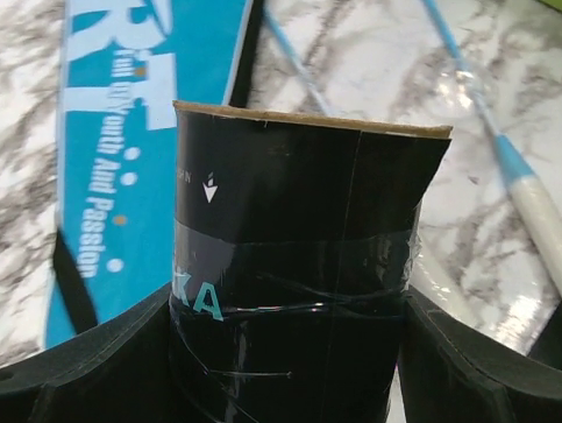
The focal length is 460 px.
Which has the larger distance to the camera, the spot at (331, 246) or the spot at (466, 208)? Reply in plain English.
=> The spot at (466, 208) is more distant.
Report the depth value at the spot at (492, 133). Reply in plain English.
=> It's roughly 40.3 cm from the lens.
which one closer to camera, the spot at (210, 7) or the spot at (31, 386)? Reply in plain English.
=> The spot at (31, 386) is the nearer one.
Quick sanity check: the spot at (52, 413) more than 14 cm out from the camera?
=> Nope.
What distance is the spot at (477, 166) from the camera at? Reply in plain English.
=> The camera is 39.1 cm from the spot at (477, 166).
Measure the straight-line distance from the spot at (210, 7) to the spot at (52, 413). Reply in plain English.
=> About 44.5 cm.
